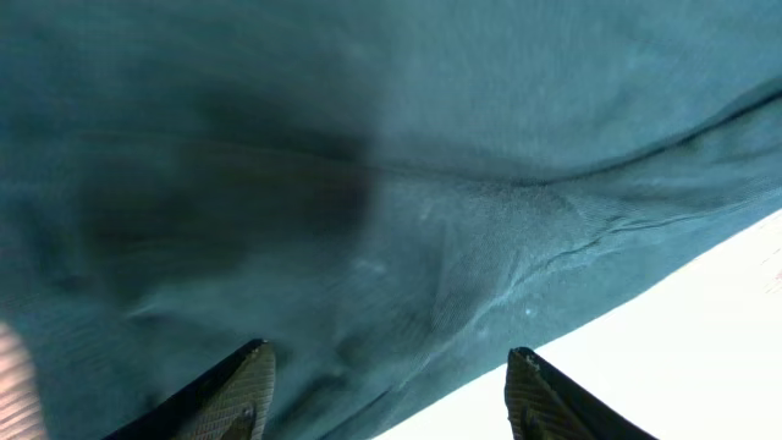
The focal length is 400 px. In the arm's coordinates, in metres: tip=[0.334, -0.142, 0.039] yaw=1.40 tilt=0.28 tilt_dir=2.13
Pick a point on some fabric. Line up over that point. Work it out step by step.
Fabric: pixel (381, 183)
Going straight down, the gripper lands at: (361, 282)
Gap right in the picture ~ 0.007 m
Gap up in the picture ~ 0.035 m
Picture right, in the arm's axes = (cos(yaw), sin(yaw)) = (cos(1.40), sin(1.40)) = (0.170, 0.985)
Picture up, in the arm's axes = (-sin(yaw), cos(yaw)) = (-0.985, 0.170)
Move = gap right * picture right + gap up * picture up = 0.007 * (0.170, 0.985) + 0.035 * (-0.985, 0.170) = (-0.033, 0.013) m
Target = tip + move = (0.334, -0.142) + (-0.033, 0.013) = (0.301, -0.129) m
Length of the move = sqrt((-0.033)**2 + 0.013**2) = 0.035 m
Already lined up (within 0.02 m)? 0.035 >= 0.02, so no
